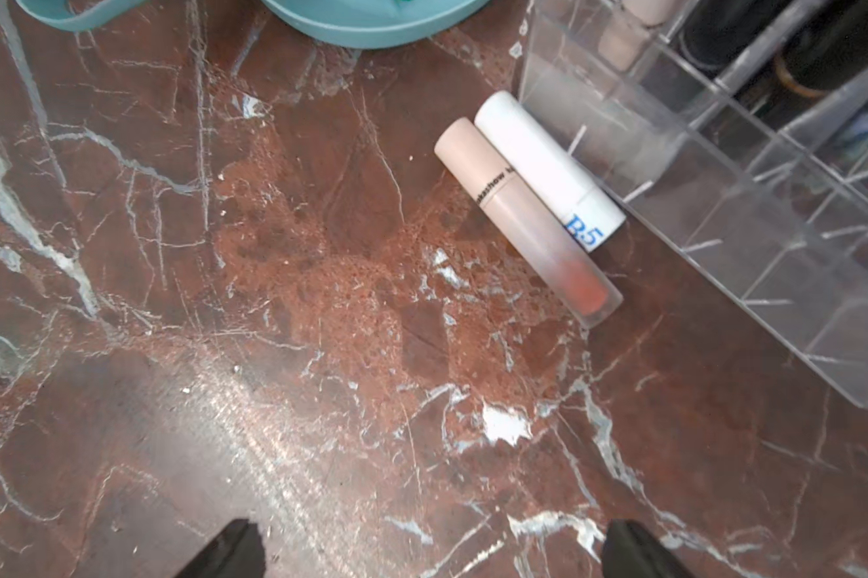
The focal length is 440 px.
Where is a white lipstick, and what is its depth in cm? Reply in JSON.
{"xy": [548, 170], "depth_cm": 17.0}
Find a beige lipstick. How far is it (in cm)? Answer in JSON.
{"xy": [526, 217], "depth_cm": 16.9}
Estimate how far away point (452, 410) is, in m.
0.187
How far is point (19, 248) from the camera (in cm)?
21.3
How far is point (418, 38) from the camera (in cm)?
18.8
